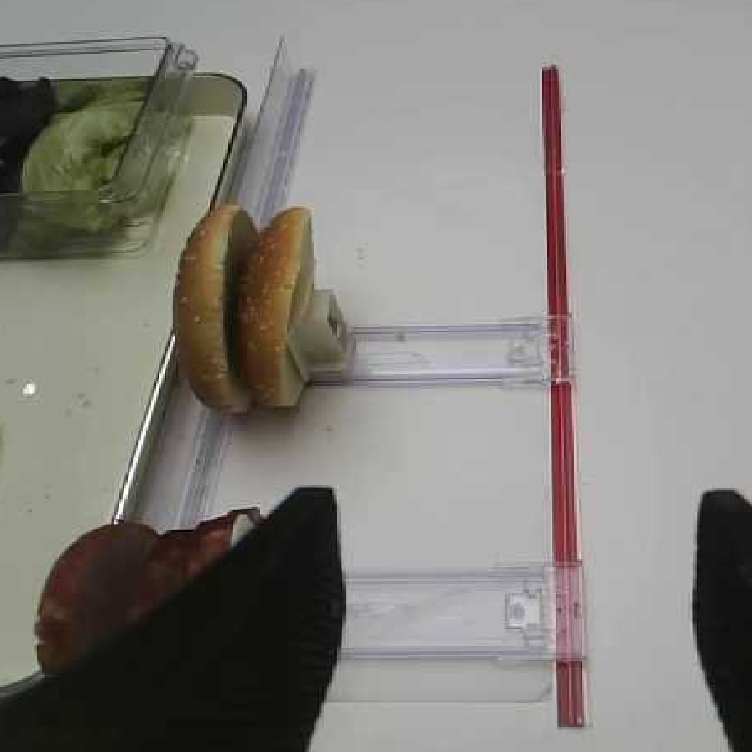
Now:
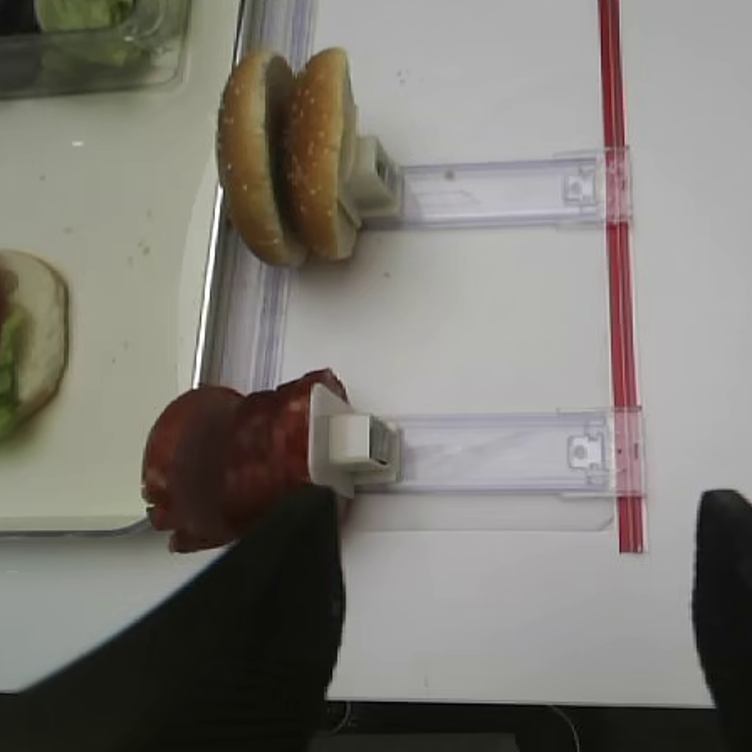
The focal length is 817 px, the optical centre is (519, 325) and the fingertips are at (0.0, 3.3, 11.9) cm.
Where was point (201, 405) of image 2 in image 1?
[115, 540]
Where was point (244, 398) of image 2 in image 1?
[161, 536]
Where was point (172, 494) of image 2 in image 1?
[68, 626]
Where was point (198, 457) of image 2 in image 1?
[104, 589]
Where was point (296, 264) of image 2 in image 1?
[238, 409]
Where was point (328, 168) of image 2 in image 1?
[280, 305]
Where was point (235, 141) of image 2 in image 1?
[194, 276]
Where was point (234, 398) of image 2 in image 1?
[151, 537]
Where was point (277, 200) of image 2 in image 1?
[227, 337]
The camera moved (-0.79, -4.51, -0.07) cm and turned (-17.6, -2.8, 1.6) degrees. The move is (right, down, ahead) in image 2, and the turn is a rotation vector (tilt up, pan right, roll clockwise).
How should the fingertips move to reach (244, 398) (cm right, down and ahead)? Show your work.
Same point in image 1: (161, 536)
Lens distortion: small
Without the rotation = (161, 536) rotated by (17.6, 2.8, -1.6) degrees = (221, 288)
Disparity in y = 288 - 398 = -110 px
Pixels from centre = 288 - 325 = -37 px
Depth = (focal length × move down - pixels from centre × move ahead) / disparity = (817 × (-4.51) - (-37) × (-0.07)) / (-110) = (-3684.67 - 2.59) / (-110) = -3687.26 / (-110) = 33.5 cm
Right of the camera = (x - centre x) × depth / focal length = (244 - 519) × 33.5 / 817 = -11.3 cm
Down from the camera = (y - centre y) × depth / focal length = (398 - 325) × 33.5 / 817 = 3.0 cm
From the fingertips = (right, down, depth) - fingertips = (-11.3, 3.0, 33.5) - (0.0, 3.3, 11.9) = (-11.3, -0.3, 21.6) cm
Would closing now pinch that exact spot? no
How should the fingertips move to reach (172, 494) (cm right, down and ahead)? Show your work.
Same point in image 1: (68, 626)
Lens distortion: small
Without the rotation = (68, 626) rotated by (17.6, 2.8, -1.6) degrees = (149, 369)
Disparity in y = 369 - 494 = -125 px
Pixels from centre = 369 - 325 = 44 px
Depth = (focal length × move down - pixels from centre × move ahead) / disparity = (817 × (-4.51) - 44 × (-0.07)) / (-125) = (-3684.67 - (-3.08)) / (-125) = -3681.59 / (-125) = 29.5 cm
Right of the camera = (x - centre x) × depth / focal length = (172 - 519) × 29.5 / 817 = -12.5 cm
Down from the camera = (y - centre y) × depth / focal length = (494 - 325) × 29.5 / 817 = 6.1 cm
From the fingertips = (right, down, depth) - fingertips = (-12.5, 6.1, 29.5) - (0.0, 3.3, 11.9) = (-12.5, 2.8, 17.6) cm
Would closing now pinch that exact spot? no
